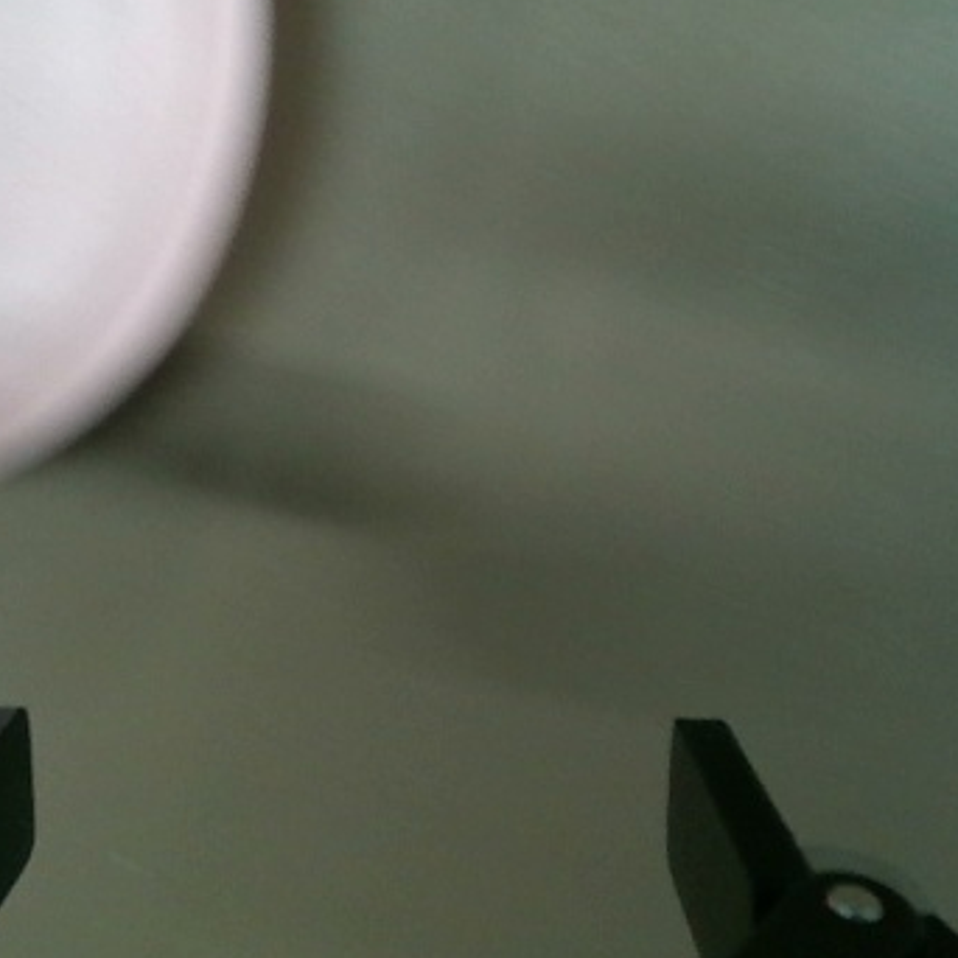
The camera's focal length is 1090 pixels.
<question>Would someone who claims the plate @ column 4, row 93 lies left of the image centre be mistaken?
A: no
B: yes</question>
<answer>A</answer>
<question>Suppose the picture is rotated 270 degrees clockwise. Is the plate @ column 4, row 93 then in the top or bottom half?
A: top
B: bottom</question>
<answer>B</answer>
